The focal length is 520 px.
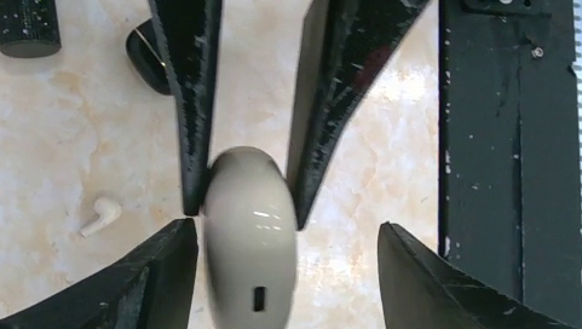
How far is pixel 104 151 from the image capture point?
0.361 m

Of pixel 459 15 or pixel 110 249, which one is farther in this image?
pixel 459 15

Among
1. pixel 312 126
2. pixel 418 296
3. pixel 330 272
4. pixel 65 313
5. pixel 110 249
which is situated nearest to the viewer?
pixel 65 313

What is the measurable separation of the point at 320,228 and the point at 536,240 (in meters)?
0.174

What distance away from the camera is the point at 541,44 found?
430 millimetres

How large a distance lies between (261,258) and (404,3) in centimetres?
6.5

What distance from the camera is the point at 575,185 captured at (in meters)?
0.422

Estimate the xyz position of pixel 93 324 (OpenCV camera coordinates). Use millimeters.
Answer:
(-30, 24, 78)

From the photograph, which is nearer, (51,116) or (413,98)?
(51,116)

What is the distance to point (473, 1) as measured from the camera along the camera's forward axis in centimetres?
41.8

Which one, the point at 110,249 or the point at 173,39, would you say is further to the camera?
the point at 110,249

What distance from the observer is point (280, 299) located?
12.8cm

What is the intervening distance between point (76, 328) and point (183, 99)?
0.057m

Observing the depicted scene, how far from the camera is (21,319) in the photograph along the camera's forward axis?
8.0cm

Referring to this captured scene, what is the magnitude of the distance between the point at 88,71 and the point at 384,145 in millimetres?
222

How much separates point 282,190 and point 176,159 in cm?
25.2

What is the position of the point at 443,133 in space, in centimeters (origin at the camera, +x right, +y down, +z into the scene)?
(12.0, -2.4, 41.3)

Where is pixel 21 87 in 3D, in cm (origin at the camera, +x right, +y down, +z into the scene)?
(-18.5, -5.3, 35.5)

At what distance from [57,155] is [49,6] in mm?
98

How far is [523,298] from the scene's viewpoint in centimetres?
40.4

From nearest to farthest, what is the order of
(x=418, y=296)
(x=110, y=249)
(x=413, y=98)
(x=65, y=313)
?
(x=65, y=313)
(x=418, y=296)
(x=110, y=249)
(x=413, y=98)

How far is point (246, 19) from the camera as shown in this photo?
39.1 cm

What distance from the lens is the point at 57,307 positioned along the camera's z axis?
0.086 m
